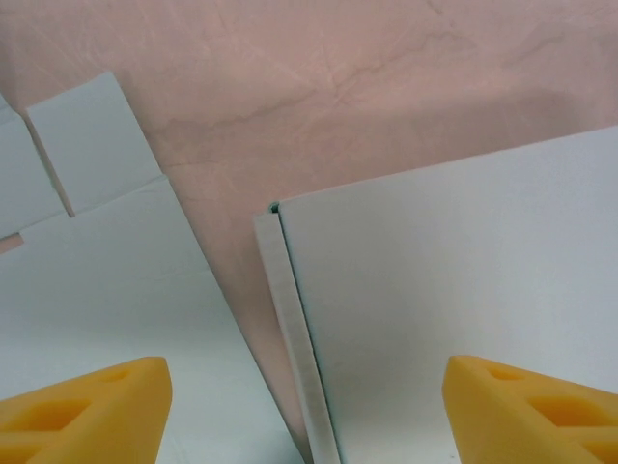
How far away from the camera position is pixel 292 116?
0.529ft

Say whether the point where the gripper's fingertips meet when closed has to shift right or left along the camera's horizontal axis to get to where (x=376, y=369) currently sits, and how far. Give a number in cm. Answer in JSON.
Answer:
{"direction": "right", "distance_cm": 2.1}

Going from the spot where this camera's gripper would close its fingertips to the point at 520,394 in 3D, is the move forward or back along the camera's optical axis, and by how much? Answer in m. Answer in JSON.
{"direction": "back", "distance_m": 0.023}

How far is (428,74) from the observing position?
0.175 metres

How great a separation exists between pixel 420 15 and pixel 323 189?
9.8 cm

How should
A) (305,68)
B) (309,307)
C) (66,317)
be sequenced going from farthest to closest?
(305,68) > (66,317) > (309,307)

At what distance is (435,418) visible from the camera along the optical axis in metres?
0.117

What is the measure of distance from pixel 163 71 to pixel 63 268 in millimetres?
87

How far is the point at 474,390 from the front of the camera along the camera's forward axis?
7.9 cm

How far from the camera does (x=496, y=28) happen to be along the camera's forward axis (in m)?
0.184

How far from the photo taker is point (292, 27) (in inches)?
6.54

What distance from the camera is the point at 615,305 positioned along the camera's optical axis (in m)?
0.126

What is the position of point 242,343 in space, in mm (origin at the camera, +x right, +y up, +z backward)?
(-24, -43, -147)

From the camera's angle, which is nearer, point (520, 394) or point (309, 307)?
point (520, 394)

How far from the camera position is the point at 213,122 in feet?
0.510

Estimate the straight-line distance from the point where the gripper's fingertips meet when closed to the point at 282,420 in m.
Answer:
0.065

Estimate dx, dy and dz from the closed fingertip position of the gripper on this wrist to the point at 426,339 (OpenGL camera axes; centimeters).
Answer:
(3.7, 0.2, -2.4)

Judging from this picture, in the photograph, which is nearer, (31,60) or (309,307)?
(309,307)

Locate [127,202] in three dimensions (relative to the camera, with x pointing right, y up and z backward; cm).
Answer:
(-6.8, 1.2, -14.6)

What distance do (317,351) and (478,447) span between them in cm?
4.9

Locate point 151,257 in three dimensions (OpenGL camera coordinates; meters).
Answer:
(-0.058, -0.009, -0.145)

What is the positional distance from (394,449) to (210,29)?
17.3cm

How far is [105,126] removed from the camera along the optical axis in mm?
148

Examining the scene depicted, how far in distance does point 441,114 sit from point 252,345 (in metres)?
0.131

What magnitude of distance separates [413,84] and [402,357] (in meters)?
0.122

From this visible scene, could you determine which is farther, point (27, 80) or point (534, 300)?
point (27, 80)

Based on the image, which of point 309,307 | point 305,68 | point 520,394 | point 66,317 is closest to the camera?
point 520,394
